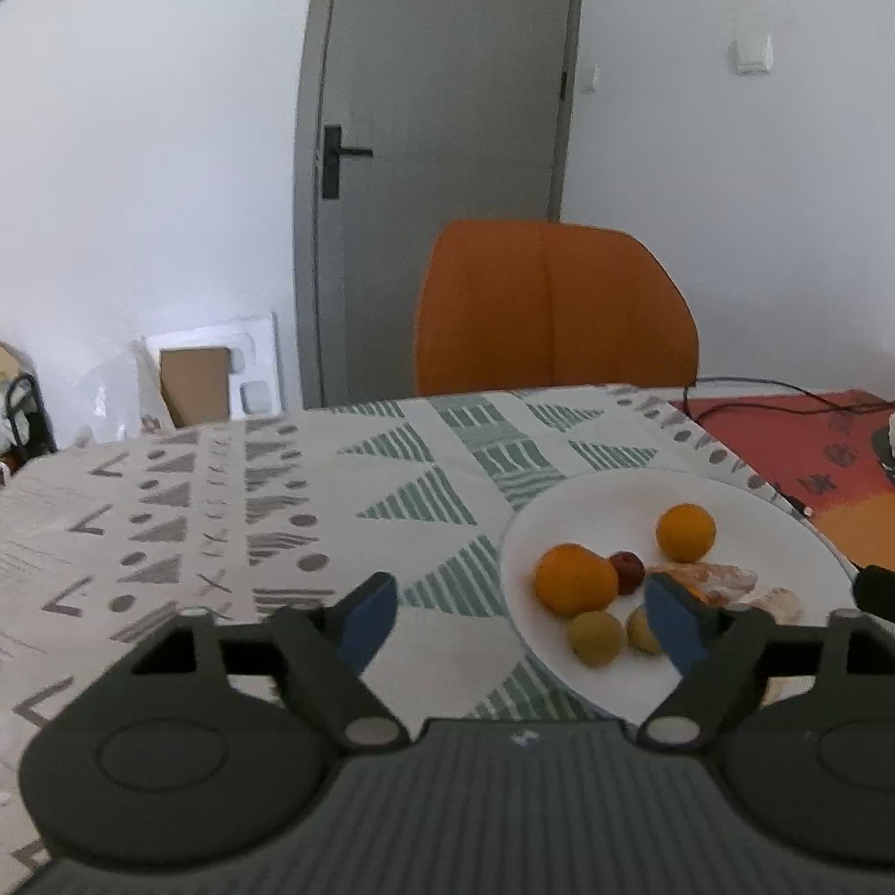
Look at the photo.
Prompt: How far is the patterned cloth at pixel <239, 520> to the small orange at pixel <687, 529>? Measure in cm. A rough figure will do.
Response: About 29 cm

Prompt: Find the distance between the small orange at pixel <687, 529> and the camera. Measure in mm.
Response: About 298 mm

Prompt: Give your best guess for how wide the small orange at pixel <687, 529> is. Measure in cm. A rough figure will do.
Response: About 4 cm

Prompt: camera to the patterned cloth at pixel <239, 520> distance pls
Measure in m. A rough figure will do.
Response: About 0.31 m

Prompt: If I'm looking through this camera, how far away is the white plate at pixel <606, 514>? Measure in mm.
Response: About 318 mm

